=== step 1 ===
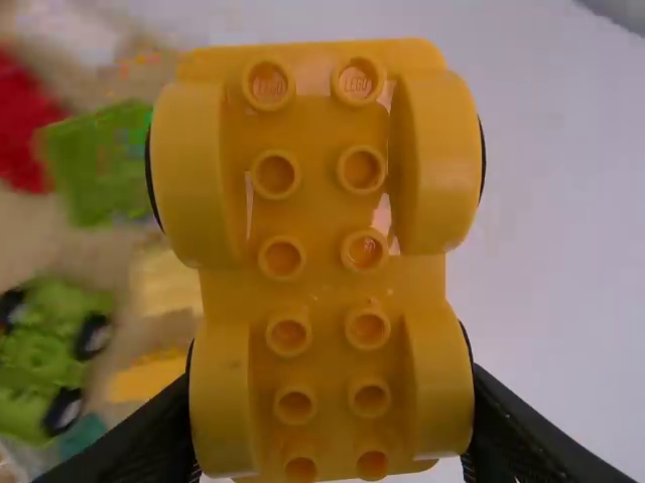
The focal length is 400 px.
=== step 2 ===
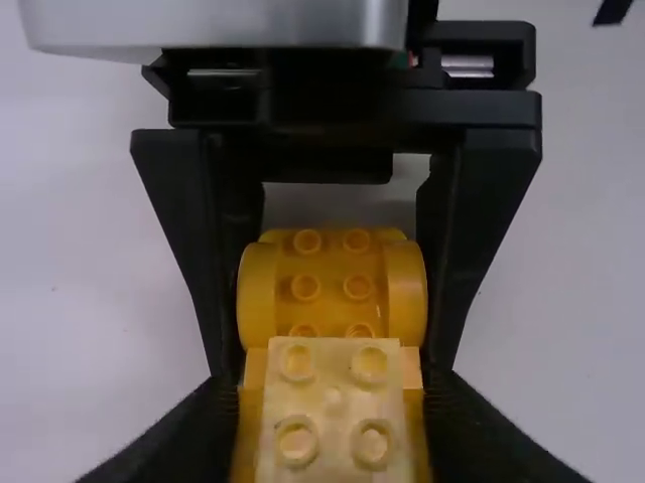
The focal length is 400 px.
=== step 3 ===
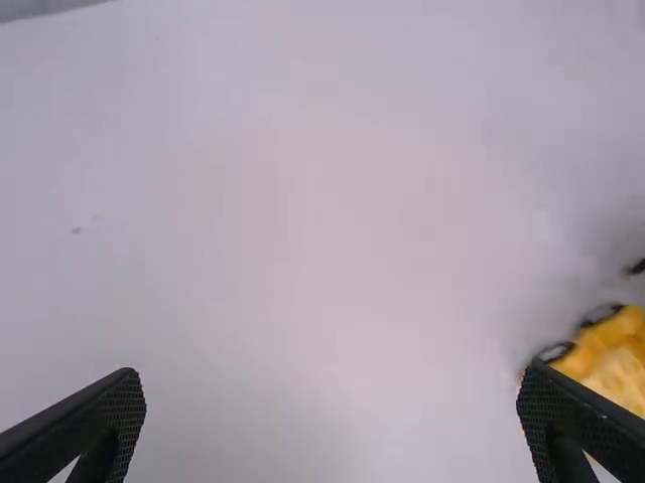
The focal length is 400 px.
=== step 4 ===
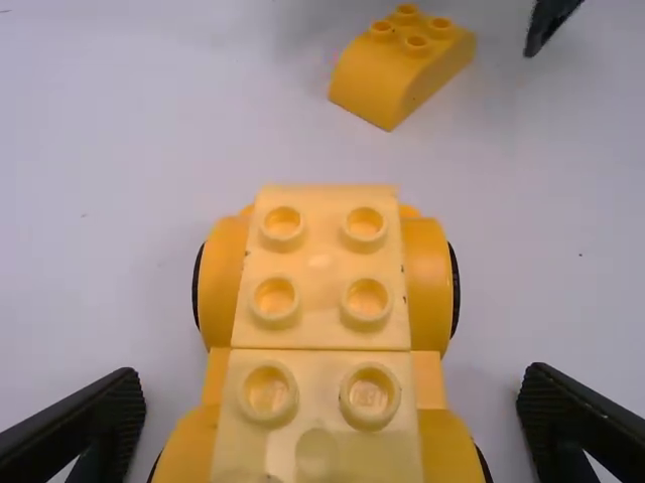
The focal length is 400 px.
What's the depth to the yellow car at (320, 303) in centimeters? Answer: 7.2
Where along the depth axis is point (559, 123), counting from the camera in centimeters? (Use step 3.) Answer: 33.3
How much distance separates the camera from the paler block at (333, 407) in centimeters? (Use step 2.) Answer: 8.9
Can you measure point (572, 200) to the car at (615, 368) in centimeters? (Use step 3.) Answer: 14.0
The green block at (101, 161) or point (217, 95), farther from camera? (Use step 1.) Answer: green block at (101, 161)
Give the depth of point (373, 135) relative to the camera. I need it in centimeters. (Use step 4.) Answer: 15.3
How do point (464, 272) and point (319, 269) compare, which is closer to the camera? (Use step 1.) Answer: point (319, 269)
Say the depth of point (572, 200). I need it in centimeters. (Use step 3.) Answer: 30.2
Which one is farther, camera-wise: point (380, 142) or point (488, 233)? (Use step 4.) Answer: point (380, 142)
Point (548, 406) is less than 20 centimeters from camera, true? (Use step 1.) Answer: No
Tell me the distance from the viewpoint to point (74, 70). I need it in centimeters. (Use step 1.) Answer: 24.8
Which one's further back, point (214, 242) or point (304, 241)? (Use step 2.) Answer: point (304, 241)
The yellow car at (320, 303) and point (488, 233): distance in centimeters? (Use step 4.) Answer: 7.8
